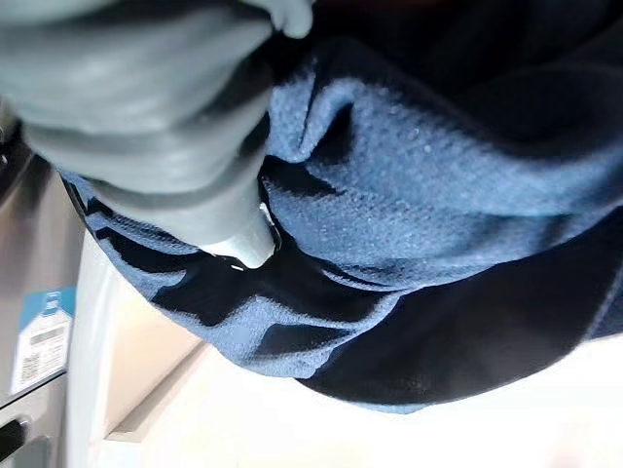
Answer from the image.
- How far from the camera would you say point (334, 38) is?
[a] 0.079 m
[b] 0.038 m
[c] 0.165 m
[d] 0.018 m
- a
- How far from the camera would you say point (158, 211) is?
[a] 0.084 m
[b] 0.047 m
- a
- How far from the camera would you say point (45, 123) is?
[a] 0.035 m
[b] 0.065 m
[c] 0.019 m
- b
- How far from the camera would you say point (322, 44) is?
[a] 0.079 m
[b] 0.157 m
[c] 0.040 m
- a
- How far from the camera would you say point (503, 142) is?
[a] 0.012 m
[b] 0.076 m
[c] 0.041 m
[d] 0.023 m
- b
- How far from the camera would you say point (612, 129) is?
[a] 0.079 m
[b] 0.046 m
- a
